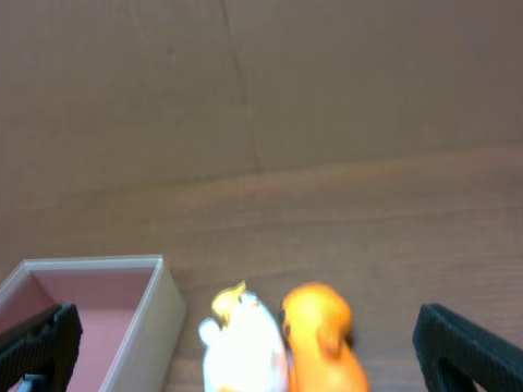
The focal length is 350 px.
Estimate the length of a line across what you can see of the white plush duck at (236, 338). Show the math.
Physical span ≈ 7.2 cm
Edges: (203, 342), (279, 335)
Span in pixels = √((279 - 203)² + (342 - 335)²) = 76 px
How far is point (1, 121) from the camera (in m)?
0.67
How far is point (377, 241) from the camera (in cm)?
46.3
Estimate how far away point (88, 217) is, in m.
0.67
